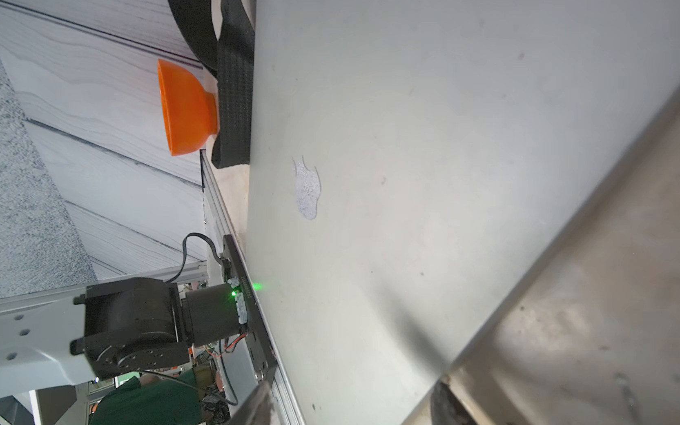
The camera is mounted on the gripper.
Say how far pixel (415,92) is from pixel (461,294). Use centimeters. A rough figure will do.
=> 6 centimeters
Looking at this photo, is pixel (92,131) farther from the camera than pixel (415,92)? Yes or no?
=> yes
What is the Euclidean distance between pixel (92,131) and pixel (499,133) in centimeters? A rough figure will do.
=> 56 centimeters
Depth ordering question: pixel (215,323) in front of pixel (518,310) relative to the camera? Yes or no?
=> no
How far away does pixel (499,133) sit from the point where this was shot in centimeters? A rough figure will do.
=> 6 centimeters
how far away is pixel (365,27) from the camera in this shot
Use centimeters. A rough figure will do.
=> 10 centimeters
How far is pixel (461,294) from me, looking through this camera in centimeters? A rough figure will do.
=> 8 centimeters
Straight-line distance, pixel (365,27) to pixel (215,323) in centimeters? A rough figure will do.
=> 32 centimeters
